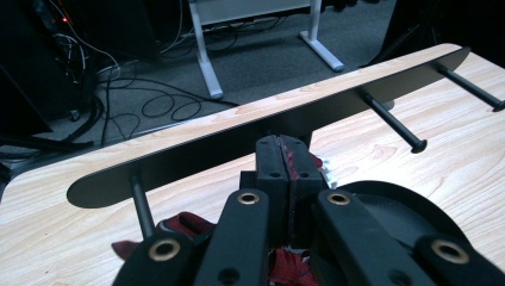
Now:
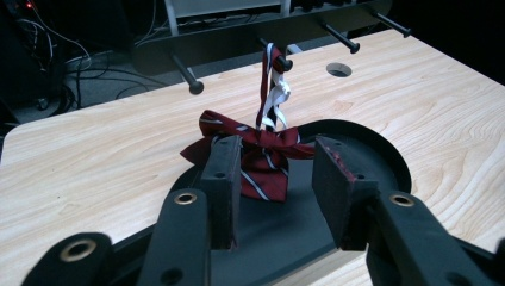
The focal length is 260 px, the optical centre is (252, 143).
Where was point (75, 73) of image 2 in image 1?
[105, 83]
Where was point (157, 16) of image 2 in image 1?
[184, 23]
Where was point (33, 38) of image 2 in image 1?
[68, 52]
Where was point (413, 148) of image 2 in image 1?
[481, 218]
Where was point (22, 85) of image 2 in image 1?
[56, 98]
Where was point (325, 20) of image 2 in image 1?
[372, 94]
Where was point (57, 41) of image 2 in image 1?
[89, 52]
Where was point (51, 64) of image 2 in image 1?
[83, 76]
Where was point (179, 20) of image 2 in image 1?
[205, 27]
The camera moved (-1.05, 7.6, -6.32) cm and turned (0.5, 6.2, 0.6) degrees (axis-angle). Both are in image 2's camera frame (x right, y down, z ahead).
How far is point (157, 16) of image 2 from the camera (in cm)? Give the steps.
Same point in image 1: (184, 23)
Lens distortion: small
Corrected for the turn = (184, 23) rotated by (-0.5, -6.2, -0.6) degrees = (152, 22)
Disparity in y = 22 - 16 = 6 px, too small to triangulate
Estimated depth ≈ 181.8 cm
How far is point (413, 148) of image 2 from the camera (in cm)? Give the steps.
Same point in image 1: (481, 218)
Lens distortion: small
Corrected for the turn = (481, 218) rotated by (-0.5, -6.2, -0.6) degrees = (436, 212)
Disparity in y = 212 - 148 = 64 px
Pixels from centre = 212 - 143 = 69 px
Depth = (focal length × move down - pixels from centre × move ahead) / disparity = (260 × 7.6 - 69 × (-6.32)) / 64 = (1976 - (-436.08)) / 64 = 2412.08 / 64 = 37.7 cm
